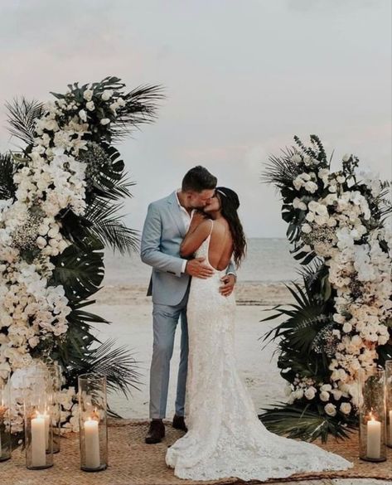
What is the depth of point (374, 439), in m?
4.773
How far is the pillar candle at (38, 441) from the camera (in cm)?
472.7
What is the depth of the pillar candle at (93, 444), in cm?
464.1
